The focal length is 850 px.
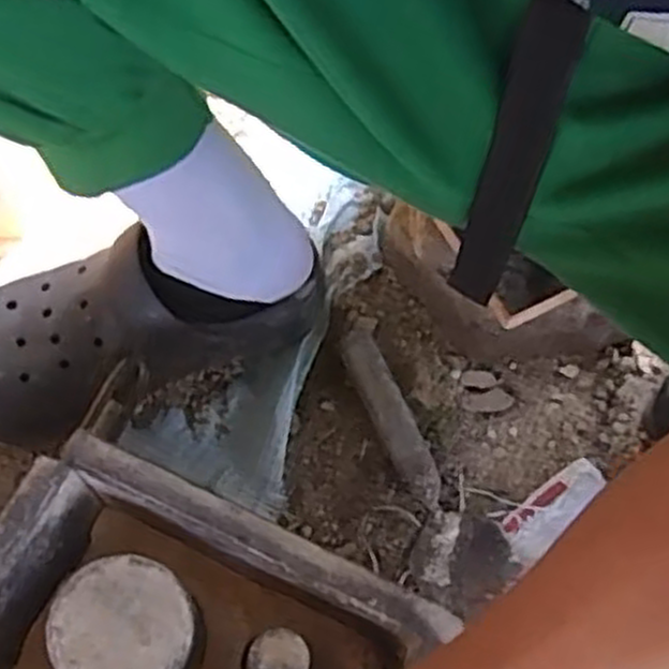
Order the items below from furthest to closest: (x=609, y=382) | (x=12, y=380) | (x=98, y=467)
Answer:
(x=609, y=382) > (x=12, y=380) > (x=98, y=467)

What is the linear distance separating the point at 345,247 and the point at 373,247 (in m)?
0.021

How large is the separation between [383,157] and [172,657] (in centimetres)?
26.6

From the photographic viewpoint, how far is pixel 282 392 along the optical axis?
1.973ft

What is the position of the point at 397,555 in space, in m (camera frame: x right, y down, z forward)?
(0.042, 0.151, 0.561)

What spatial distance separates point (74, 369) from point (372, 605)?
247mm

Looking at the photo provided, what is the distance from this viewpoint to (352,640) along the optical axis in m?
0.479

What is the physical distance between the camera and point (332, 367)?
2.058 feet

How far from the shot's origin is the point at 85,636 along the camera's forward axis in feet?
1.357

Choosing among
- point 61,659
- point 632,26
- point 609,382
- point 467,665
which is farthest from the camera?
point 609,382

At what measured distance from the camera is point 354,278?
2.156ft

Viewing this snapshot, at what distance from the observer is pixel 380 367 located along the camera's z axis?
2.002ft

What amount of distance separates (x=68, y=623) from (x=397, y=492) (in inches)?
9.71

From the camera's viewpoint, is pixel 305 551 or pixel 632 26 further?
pixel 305 551

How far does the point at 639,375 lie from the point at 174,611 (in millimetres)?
367

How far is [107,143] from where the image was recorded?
42.7cm

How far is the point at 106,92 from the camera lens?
406mm

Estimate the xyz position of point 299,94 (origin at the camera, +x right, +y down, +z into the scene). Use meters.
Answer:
(-0.015, -0.102, 0.385)

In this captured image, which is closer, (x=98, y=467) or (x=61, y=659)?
(x=61, y=659)

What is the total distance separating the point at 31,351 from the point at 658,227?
1.247 ft

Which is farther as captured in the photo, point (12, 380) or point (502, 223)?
point (12, 380)

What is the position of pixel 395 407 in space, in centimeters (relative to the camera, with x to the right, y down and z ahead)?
(4.2, 5.3, 59.2)

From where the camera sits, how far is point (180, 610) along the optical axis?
42.3 cm
